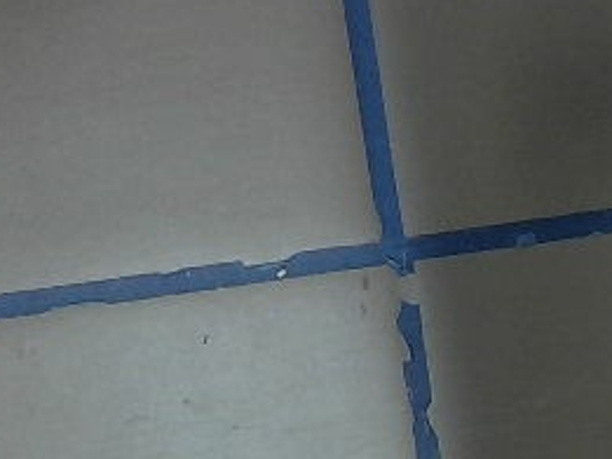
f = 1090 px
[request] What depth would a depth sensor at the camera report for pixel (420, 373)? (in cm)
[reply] Roughly 45.2 cm
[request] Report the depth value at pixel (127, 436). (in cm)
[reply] Roughly 46.5 cm
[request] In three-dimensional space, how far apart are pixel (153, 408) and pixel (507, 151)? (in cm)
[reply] Roughly 18.2 cm
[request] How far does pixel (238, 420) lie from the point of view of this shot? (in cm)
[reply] Roughly 46.1 cm
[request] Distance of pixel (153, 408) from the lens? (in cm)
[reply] Roughly 46.3 cm
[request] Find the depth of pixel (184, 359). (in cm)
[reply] Roughly 45.9 cm
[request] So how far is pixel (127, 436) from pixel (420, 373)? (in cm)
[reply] Roughly 12.7 cm
